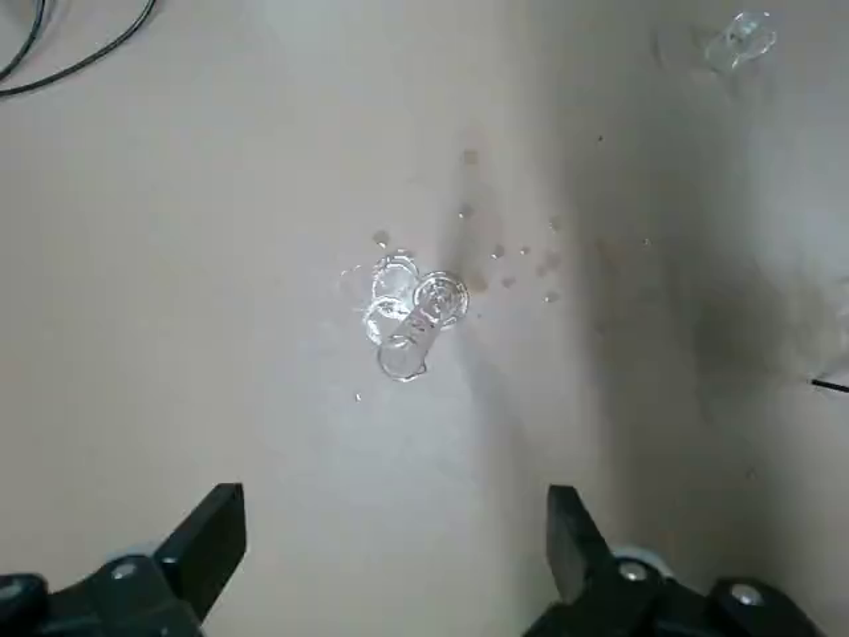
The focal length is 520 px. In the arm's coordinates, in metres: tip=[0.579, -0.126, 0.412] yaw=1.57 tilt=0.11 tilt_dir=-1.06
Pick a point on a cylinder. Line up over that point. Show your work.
Cylinder: at (410, 321)
Going straight down, the gripper lands at: (462, 304)
Error right in the image ≈ -0.057 m
Error up in the image ≈ -0.020 m
Image right, in the arm's axes = (cos(yaw), sin(yaw)) = (cos(1.57), sin(1.57)) = (0.001, 1.000)
Image up, in the arm's axes = (-sin(yaw), cos(yaw)) = (-1.000, 0.001)
Move = error right × image right + error up × image up = -0.057 × (0.001, 1.000) + (-0.020) × (-1.000, 0.001) = (0.020, -0.057) m
New position = tip + move = (0.579, -0.126) + (0.020, -0.057) = (0.599, -0.183) m
Distance to move = √(0.020² + (-0.057)²) = 0.060 m
Lined up before moving (within 0.02 m)? 0.060 ≥ 0.02, so no
